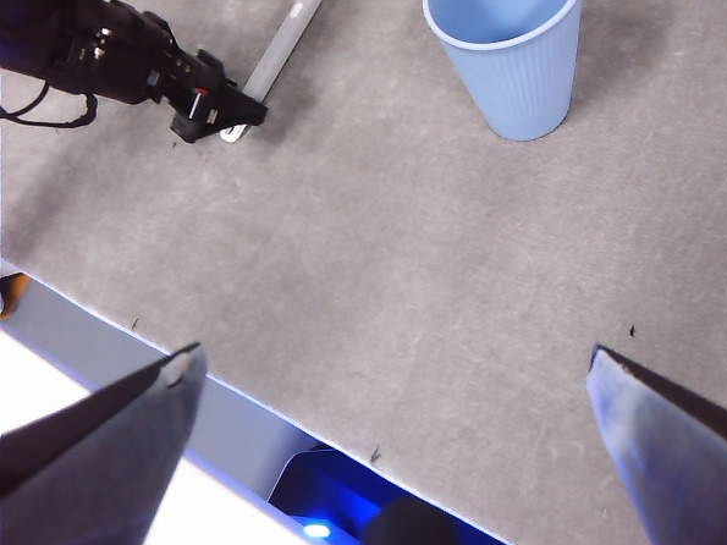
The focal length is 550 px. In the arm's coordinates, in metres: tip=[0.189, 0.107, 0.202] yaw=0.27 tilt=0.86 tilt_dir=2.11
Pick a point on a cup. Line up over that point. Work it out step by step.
Cup: at (504, 17)
Where the gripper would land: (501, 448)
Offset right in the picture ≈ 0.027 m
Offset up in the picture ≈ 0.245 m
Picture right, in the arm's axes = (cos(yaw), sin(yaw)) = (cos(0.27), sin(0.27)) = (0.964, 0.267)
Picture up, in the arm's axes = (-sin(yaw), cos(yaw)) = (-0.267, 0.964)
Move = offset right × picture right + offset up × picture up = 0.027 × (0.964, 0.267) + 0.245 × (-0.267, 0.964) = (-0.039, 0.243) m
Target = tip + move = (0.189, 0.107) + (-0.039, 0.243) = (0.150, 0.350) m
Distance to move = √((-0.039)² + 0.243²) = 0.246 m
Lined up before moving (within 0.02 m)? 0.246 ≥ 0.02, so no
